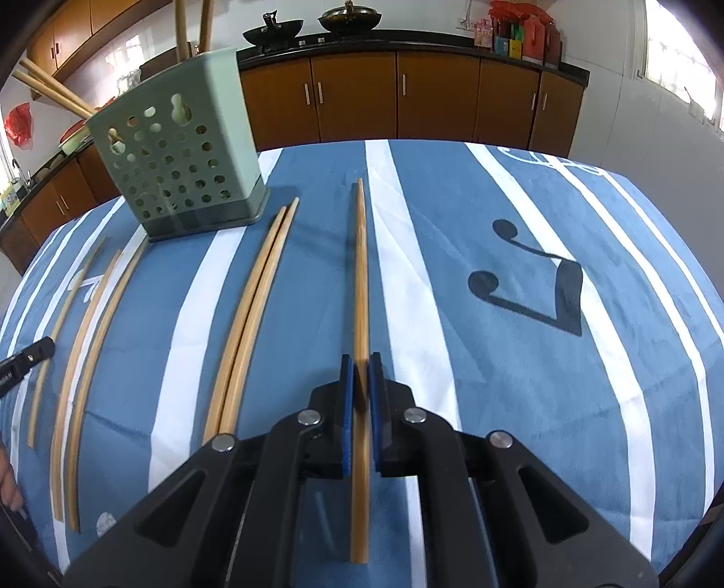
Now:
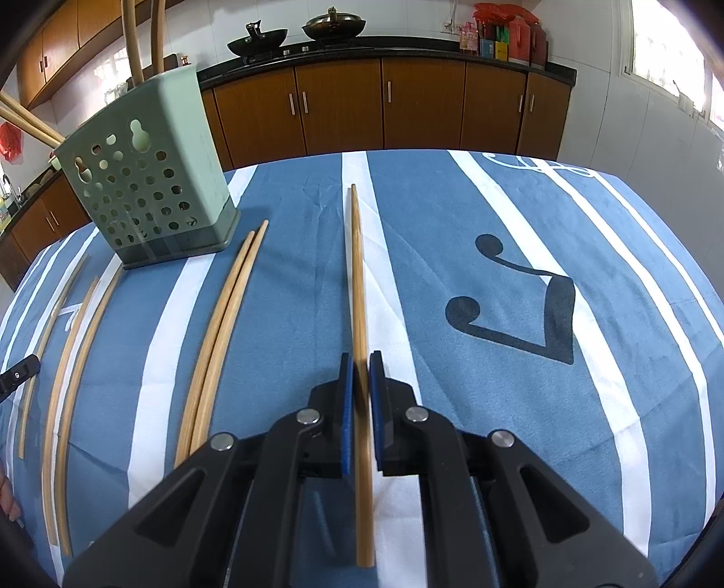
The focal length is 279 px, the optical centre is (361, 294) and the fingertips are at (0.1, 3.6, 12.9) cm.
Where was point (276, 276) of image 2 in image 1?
[309, 247]
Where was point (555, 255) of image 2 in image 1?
[565, 241]
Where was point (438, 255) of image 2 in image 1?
[459, 233]
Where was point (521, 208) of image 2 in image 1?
[534, 198]
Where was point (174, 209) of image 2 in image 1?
[208, 182]
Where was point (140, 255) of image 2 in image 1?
[168, 228]
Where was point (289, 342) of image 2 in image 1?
[326, 304]
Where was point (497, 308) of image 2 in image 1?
[513, 282]
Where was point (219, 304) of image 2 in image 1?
[254, 270]
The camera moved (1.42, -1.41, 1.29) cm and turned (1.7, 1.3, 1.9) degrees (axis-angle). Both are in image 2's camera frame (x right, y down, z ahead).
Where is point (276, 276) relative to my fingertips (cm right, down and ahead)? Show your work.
In image 1: (309, 247)
Lens distortion: too large to triangulate
Depth ≈ 17.2 cm
Right of the camera ≈ -5.4 cm
Down from the camera ≈ -1.2 cm
From the fingertips = (right, down, depth) - fingertips = (-5.4, -1.2, 17.2) - (0.1, 3.6, 12.9) = (-5.5, -4.8, 4.3) cm
Between the fingers? no
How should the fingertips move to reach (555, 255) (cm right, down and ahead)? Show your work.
In image 1: (565, 241)
Lens distortion: too large to triangulate
Depth ≈ 17.5 cm
Right of the camera ≈ 15.0 cm
Down from the camera ≈ -3.1 cm
From the fingertips = (right, down, depth) - fingertips = (15.0, -3.1, 17.5) - (0.1, 3.6, 12.9) = (14.9, -6.7, 4.6) cm
Between the fingers? no
